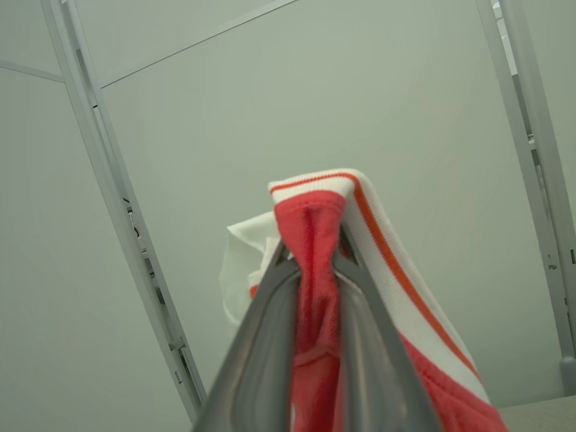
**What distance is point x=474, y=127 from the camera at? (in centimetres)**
60 cm

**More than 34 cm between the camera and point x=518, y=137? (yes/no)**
yes

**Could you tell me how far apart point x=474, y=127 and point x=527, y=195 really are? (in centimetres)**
19 cm

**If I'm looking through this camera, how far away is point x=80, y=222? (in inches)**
27 in

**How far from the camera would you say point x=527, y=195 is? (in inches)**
23 in

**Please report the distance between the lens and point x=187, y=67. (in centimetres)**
71 cm

